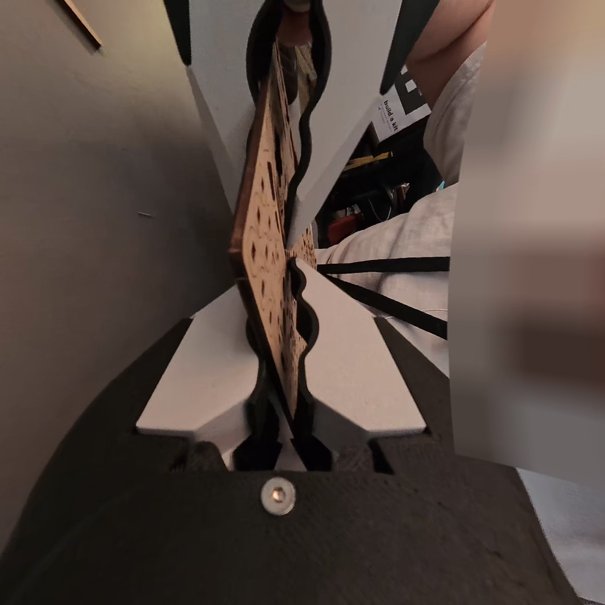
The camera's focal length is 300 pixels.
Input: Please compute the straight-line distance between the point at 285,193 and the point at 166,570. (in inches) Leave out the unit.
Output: 4.5
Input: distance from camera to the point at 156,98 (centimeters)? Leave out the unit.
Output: 14.9
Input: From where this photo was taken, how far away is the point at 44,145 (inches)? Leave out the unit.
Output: 3.8
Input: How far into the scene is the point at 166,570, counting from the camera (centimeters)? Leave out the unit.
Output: 4.3
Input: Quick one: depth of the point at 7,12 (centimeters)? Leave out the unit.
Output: 9.4
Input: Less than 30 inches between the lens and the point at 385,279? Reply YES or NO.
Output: YES
